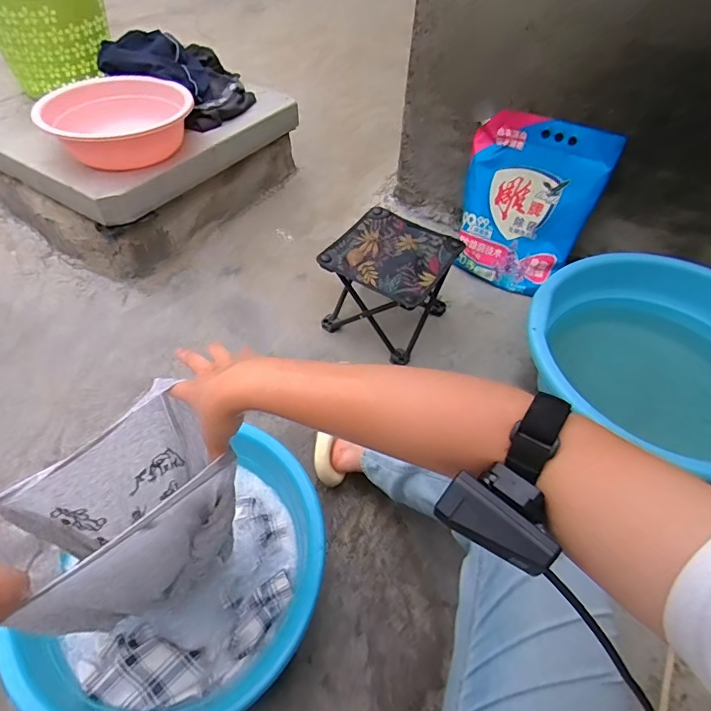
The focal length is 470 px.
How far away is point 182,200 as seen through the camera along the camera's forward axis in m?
1.273

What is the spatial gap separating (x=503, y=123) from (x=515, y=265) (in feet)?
1.220

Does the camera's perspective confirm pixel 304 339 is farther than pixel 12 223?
No

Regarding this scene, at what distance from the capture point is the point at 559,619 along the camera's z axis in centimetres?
49.3

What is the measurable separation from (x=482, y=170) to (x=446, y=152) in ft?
0.545

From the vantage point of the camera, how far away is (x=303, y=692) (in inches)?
28.82

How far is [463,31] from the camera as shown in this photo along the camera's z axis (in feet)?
3.673

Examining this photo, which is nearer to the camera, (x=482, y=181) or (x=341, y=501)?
(x=341, y=501)

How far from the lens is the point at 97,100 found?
1.131 m

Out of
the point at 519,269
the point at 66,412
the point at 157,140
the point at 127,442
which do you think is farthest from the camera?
the point at 519,269

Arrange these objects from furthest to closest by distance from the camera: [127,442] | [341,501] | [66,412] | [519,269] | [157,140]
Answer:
[519,269]
[157,140]
[66,412]
[341,501]
[127,442]

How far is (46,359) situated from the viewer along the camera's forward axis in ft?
3.696

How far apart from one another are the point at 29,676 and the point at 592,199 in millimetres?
1445

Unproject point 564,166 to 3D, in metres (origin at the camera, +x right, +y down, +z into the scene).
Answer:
(0.538, -0.486, 1.198)

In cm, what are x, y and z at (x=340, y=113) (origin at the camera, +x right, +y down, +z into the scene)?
(-6.5, -106.8, 205.9)

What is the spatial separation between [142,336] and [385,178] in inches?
38.77

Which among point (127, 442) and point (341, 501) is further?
point (341, 501)

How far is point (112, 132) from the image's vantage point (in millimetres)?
1157

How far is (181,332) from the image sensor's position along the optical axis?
1195 mm

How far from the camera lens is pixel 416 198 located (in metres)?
1.497

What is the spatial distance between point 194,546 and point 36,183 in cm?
109.9

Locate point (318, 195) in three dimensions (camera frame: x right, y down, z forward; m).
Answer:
(-0.127, -0.541, 1.576)

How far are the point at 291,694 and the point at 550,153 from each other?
4.295 feet
